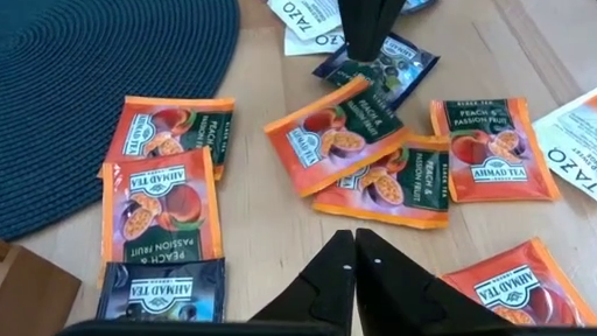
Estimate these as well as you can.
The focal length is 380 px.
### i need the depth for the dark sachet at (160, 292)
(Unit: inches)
7.5

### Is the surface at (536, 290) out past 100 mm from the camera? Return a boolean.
true

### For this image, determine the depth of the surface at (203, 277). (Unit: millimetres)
195

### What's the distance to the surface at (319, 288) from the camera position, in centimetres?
6.8

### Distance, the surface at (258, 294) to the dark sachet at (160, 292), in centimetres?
4.9

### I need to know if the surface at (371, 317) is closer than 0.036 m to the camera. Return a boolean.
false

